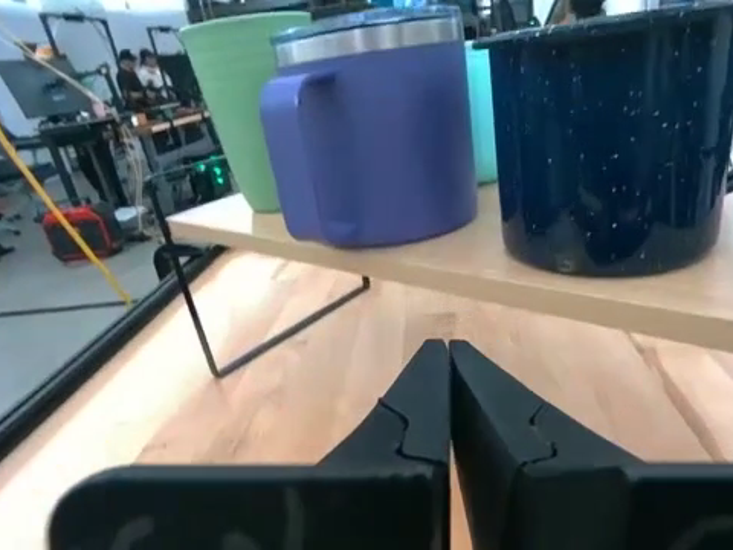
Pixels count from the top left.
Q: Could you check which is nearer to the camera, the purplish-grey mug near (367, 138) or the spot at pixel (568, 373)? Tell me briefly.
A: The purplish-grey mug near (367, 138) sits closer.
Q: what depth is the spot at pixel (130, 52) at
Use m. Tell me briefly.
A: About 4.403m.
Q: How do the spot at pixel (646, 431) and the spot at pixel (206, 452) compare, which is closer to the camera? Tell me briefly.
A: The spot at pixel (646, 431), it seems.
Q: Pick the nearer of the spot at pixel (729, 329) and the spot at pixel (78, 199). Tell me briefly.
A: The spot at pixel (729, 329).
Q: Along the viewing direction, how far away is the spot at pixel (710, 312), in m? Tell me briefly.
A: The camera is 0.149m from the spot at pixel (710, 312).
